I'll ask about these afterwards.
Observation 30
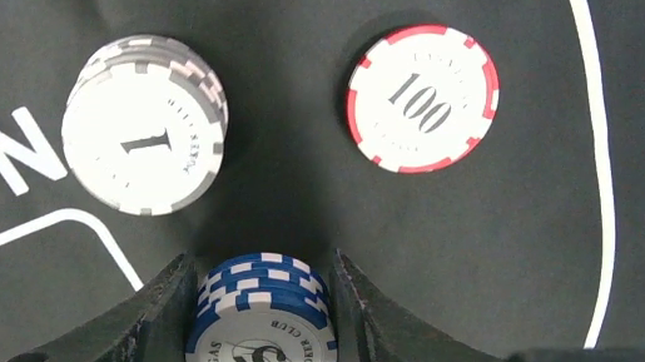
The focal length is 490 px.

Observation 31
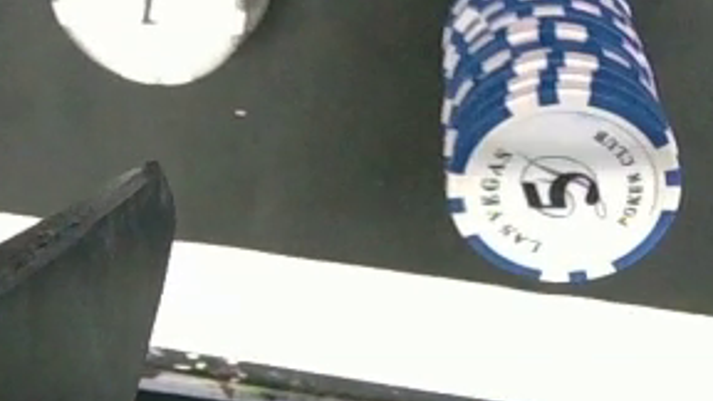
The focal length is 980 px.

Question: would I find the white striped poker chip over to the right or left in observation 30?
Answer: right

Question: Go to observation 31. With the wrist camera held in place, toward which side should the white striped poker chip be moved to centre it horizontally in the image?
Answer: left

